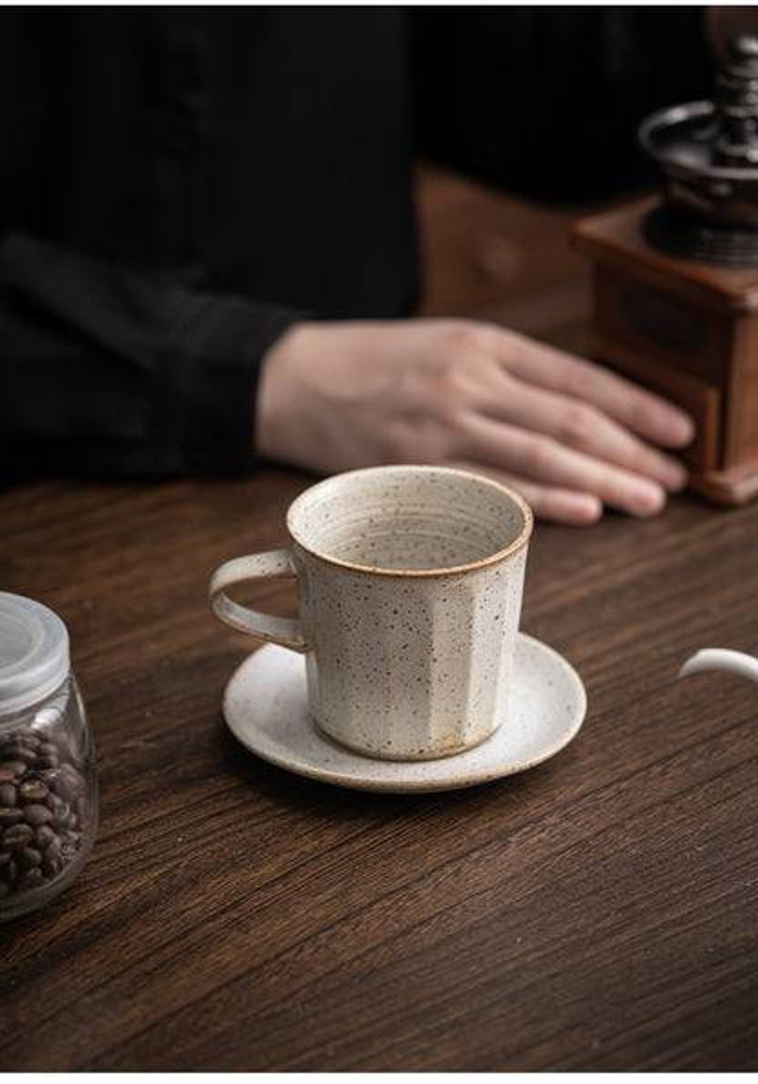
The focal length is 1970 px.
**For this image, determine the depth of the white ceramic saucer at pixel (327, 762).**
68.6 cm

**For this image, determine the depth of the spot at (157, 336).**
96.5 cm

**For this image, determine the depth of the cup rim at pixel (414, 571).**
67.8 cm

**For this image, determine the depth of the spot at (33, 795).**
62.4 cm

